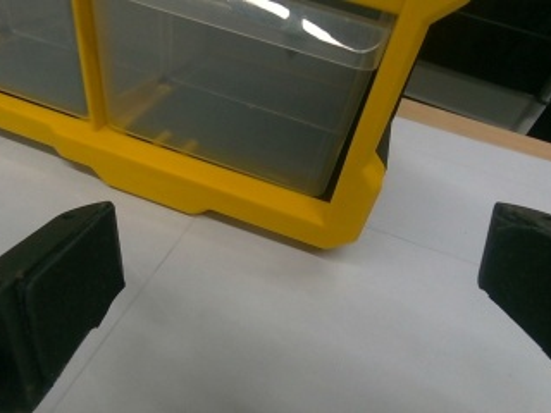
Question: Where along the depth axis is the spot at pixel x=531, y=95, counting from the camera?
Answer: Roughly 126.5 centimeters from the viewpoint.

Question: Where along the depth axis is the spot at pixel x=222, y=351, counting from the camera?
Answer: Roughly 13.9 centimeters from the viewpoint.

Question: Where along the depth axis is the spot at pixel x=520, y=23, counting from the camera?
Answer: Roughly 120.6 centimeters from the viewpoint.

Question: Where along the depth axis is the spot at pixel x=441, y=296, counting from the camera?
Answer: Roughly 17.7 centimeters from the viewpoint.

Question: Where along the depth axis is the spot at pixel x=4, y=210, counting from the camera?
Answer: Roughly 16.9 centimeters from the viewpoint.

